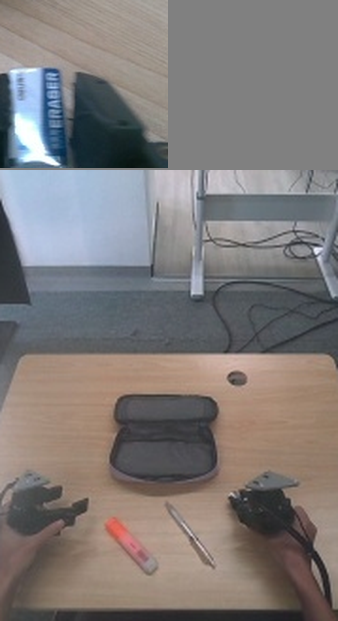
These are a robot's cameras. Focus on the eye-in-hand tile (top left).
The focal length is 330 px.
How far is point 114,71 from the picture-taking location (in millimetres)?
128

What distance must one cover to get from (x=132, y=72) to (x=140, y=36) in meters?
0.018

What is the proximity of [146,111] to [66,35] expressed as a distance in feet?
0.139

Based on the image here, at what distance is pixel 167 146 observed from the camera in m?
0.076

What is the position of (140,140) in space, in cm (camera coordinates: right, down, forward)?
(1.2, 1.2, 7.5)

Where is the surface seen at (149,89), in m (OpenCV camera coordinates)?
(0.023, 0.002, 0.126)

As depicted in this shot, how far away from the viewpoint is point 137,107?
12.2cm

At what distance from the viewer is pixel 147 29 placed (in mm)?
141

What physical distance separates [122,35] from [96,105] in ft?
0.203

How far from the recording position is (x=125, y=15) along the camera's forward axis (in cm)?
14.3

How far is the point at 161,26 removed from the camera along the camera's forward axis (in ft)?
0.468

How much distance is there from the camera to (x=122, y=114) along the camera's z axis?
0.079 m

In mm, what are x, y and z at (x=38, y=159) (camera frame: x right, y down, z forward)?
(-12, 19, 82)

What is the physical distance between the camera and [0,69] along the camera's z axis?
0.121 metres

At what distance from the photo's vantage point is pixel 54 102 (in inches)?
3.60
